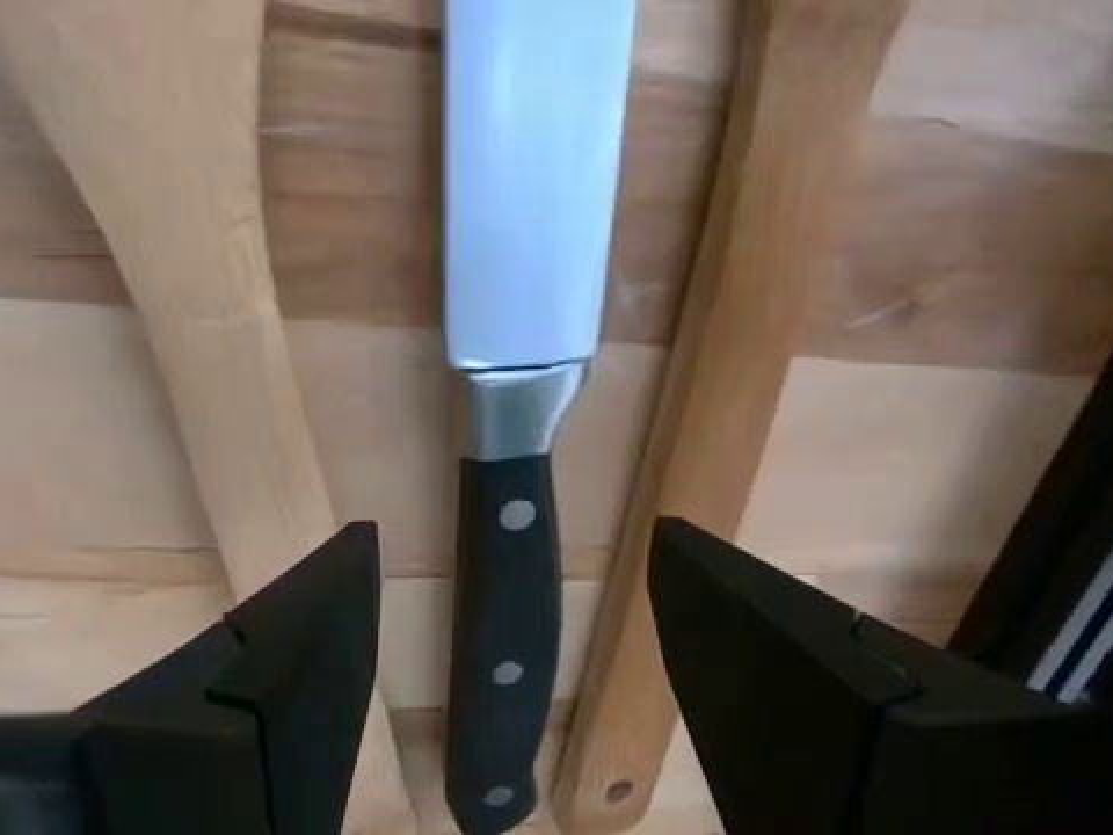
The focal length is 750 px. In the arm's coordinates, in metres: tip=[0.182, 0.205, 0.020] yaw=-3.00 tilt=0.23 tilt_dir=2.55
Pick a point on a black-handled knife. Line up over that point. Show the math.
Black-handled knife: pixel (508, 465)
Going straight down, the gripper lands at: (492, 453)
Error right in the picture ~ 0.004 m
Error up in the picture ~ -0.003 m
Picture right, in the arm's axes = (cos(yaw), sin(yaw)) = (cos(-3.00), sin(-3.00)) = (-0.990, -0.141)
Picture up, in the arm's axes = (-sin(yaw), cos(yaw)) = (0.141, -0.990)
Move = error right * picture right + error up * picture up = 0.004 * (-0.990, -0.141) + (-0.003) * (0.141, -0.990) = (-0.004, 0.002) m
Target = tip + move = (0.182, 0.205) + (-0.004, 0.002) = (0.178, 0.207) m
Distance to move = sqrt((-0.004)**2 + 0.002**2) = 0.004 m
Lined up before moving (within 0.02 m)? 0.004 < 0.02, so yes
